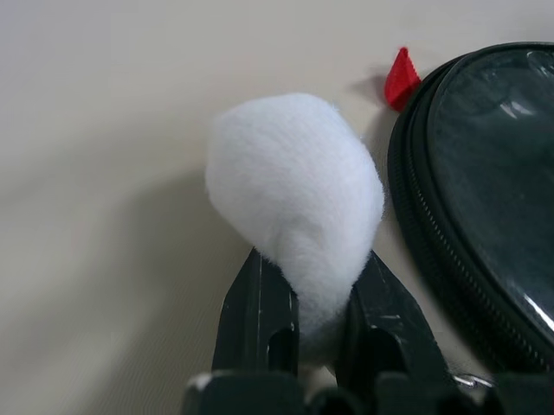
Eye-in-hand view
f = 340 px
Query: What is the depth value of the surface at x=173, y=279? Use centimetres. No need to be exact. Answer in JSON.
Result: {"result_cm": 9}
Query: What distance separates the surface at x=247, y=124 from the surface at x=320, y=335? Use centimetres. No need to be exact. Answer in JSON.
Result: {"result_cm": 4}
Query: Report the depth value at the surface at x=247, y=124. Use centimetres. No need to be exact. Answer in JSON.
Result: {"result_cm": 7}
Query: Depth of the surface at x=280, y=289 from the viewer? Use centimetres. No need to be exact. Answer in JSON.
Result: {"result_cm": 6}
